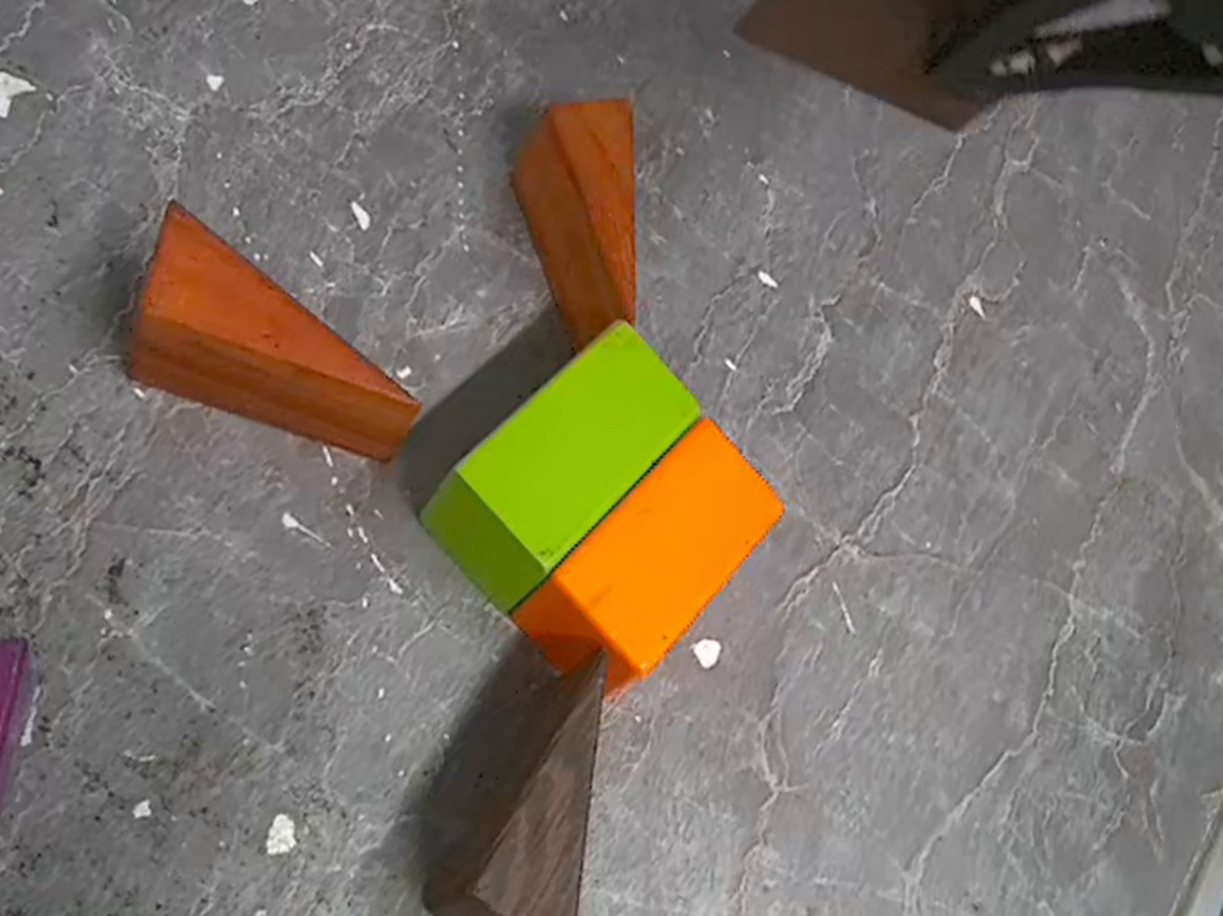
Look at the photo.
Prompt: Compute the real length of the green brick at <547, 476>.
Response: 0.065 m.

Prompt: Find the true width of the green brick at <547, 476>.
Response: 0.029 m.

